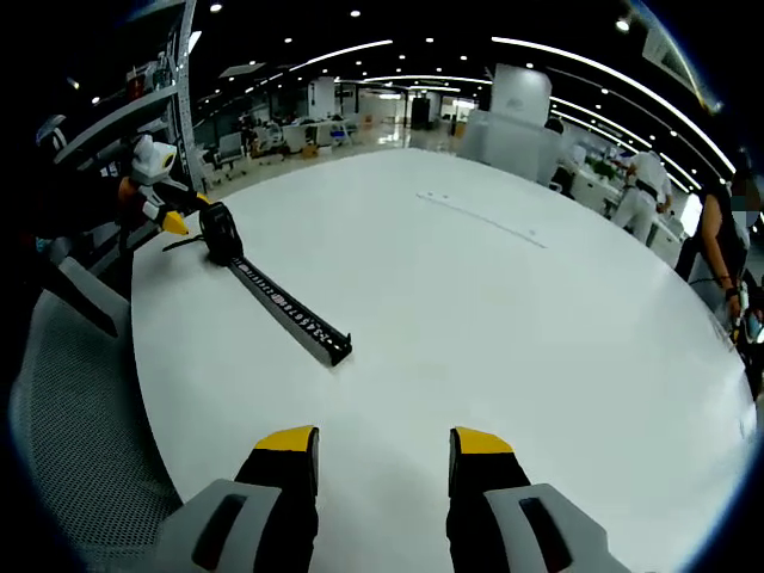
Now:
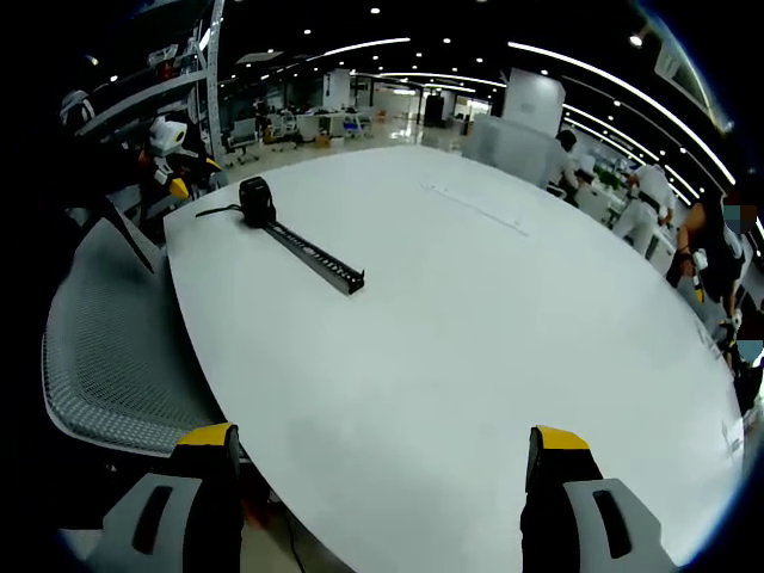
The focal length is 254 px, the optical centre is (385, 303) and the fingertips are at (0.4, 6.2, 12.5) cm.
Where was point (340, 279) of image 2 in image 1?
[320, 346]
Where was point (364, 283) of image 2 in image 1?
[350, 349]
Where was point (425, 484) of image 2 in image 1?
out of view
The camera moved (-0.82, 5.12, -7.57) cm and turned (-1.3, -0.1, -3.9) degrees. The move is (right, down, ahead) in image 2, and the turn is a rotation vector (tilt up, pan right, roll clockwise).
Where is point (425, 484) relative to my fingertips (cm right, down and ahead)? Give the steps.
Same point in image 1: out of view, so can't triangulate
Depth by eye ~ 16.0 cm
Right of the camera ~ 3.1 cm
Down from the camera ~ 14.2 cm
Offset = (right, down, depth) - fingertips = (3.1, 14.2, 16.0) - (0.4, 6.2, 12.5) = (2.7, 8.0, 3.5) cm
Is that point where the fingertips would close? no
